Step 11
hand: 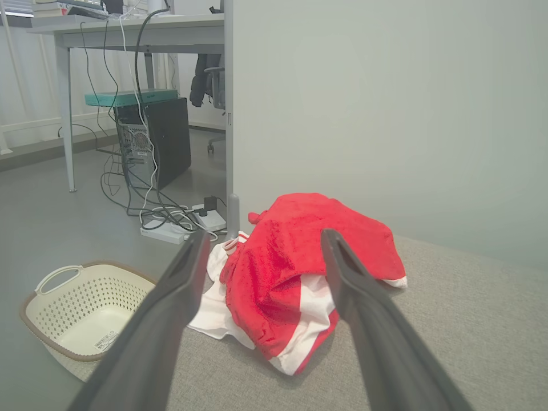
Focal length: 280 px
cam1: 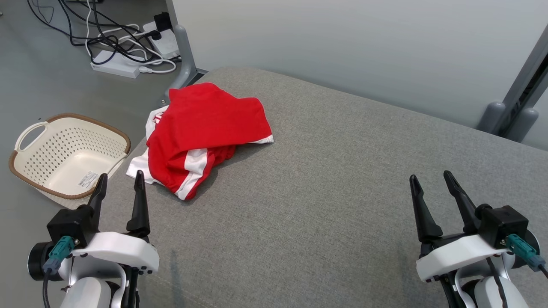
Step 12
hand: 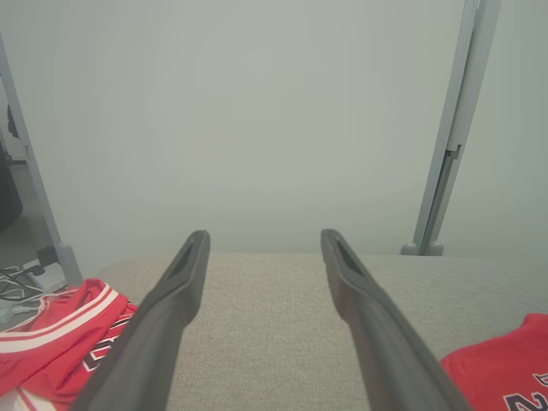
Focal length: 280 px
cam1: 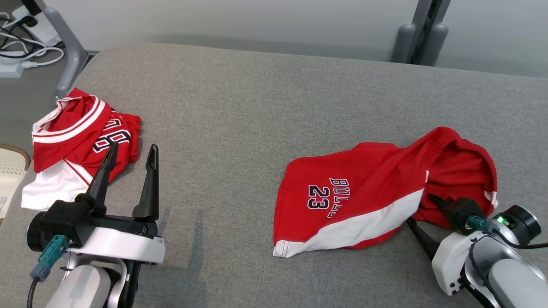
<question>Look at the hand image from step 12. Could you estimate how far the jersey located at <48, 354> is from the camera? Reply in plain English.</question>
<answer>Looking through the camera, the jersey located at <48, 354> is about 21.4 cm away.</answer>
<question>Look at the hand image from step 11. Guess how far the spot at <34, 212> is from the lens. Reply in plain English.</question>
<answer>The distance between the lens and the spot at <34, 212> is 130.8 cm.</answer>
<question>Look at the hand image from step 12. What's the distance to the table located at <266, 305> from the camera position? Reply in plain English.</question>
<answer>From the lens, the table located at <266, 305> is about 33.7 cm away.</answer>
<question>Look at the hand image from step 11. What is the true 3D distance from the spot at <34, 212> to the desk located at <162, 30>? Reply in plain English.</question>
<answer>The spot at <34, 212> and the desk located at <162, 30> sit about 107.9 cm from each other.</answer>
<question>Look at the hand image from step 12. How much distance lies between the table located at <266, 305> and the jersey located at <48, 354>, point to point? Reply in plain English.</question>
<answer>A string stretched from the table located at <266, 305> to the jersey located at <48, 354> would measure 21.4 cm.</answer>
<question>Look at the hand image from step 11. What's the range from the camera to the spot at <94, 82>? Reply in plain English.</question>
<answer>Seen from the camera, the spot at <94, 82> lies at a depth of 186.7 cm.</answer>
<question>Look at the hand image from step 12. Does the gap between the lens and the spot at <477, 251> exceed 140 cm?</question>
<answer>no</answer>
